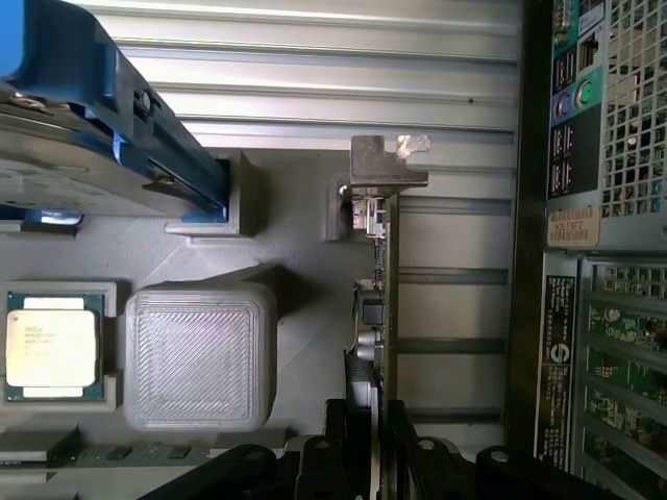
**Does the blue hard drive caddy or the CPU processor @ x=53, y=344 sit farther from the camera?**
the CPU processor

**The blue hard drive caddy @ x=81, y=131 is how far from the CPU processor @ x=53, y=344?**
about 16 centimetres

